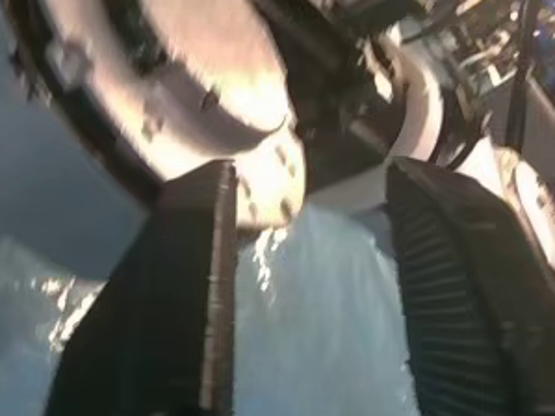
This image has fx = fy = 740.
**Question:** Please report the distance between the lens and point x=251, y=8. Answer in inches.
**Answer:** 7.5 in

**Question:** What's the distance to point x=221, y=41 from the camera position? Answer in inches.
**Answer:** 6.0 in

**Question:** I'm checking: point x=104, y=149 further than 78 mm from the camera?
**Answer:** Yes

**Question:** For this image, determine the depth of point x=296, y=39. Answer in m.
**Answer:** 0.207 m

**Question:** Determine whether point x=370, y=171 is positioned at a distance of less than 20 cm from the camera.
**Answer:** No

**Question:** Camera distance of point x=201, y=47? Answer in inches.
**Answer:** 5.6 in

